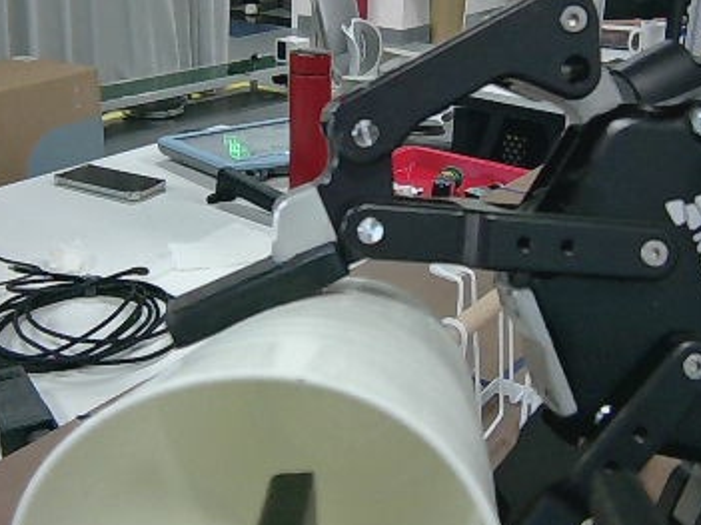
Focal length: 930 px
Prompt: Which is nearer in depth, point (118, 226) or point (78, 294)? Reply in plain English.
Response: Going with point (78, 294).

Prompt: Which is nearer in depth, point (656, 320) or point (56, 134)? Reply in plain English.
Response: Going with point (656, 320).

Prompt: If you measured straight from point (216, 486) to point (56, 134) with a ruler, what would you get, in cm? Reply in plain English.
Response: Approximately 320 cm.

Prompt: What's the z-distance of point (216, 486) from the camera, in cm? Reply in plain English.
Response: 20 cm from the camera.

Prompt: What is the true 3D distance from point (78, 294) to point (646, 148), in cm? Reply in plain English.
Response: That's roughly 98 cm.

